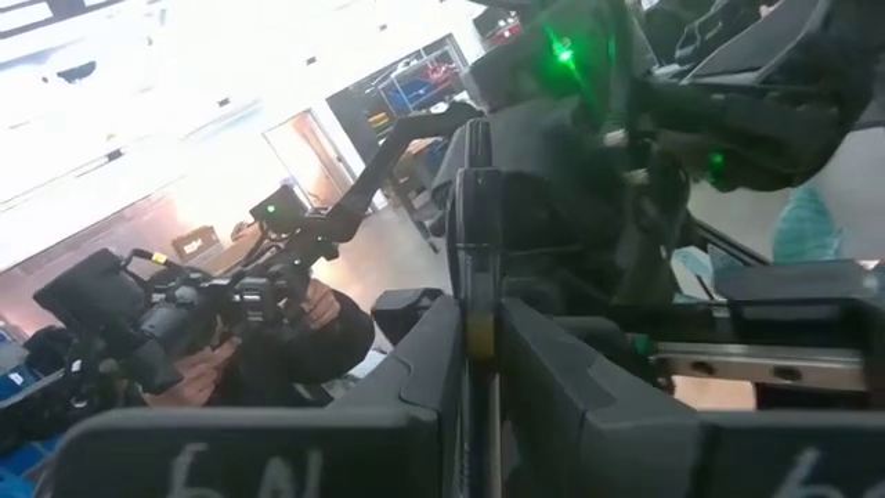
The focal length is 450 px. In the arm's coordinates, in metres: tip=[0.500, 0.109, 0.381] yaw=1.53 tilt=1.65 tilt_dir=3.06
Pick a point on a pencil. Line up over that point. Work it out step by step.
Pencil: at (479, 299)
Where the gripper would land: (482, 323)
Error right in the picture: about 0.003 m
Error up in the picture: about -0.010 m, after correcting for the viewing angle (in raw pixels, the point is above the landing spot)
Picture right, in the arm's axes = (cos(yaw), sin(yaw)) = (cos(1.53), sin(1.53)) = (0.041, 0.999)
Picture up, in the arm's axes = (-sin(yaw), cos(yaw)) = (-0.999, 0.041)
Move = error right * picture right + error up * picture up = 0.003 * (0.041, 0.999) + (-0.010) * (-0.999, 0.041) = (0.010, 0.003) m
New position = tip + move = (0.500, 0.109) + (0.010, 0.003) = (0.510, 0.112) m
Length of the move = sqrt(0.010^2 + 0.003^2) = 0.010 m
Lined up before the move (within 0.02 m)? 0.010 < 0.02, so yes
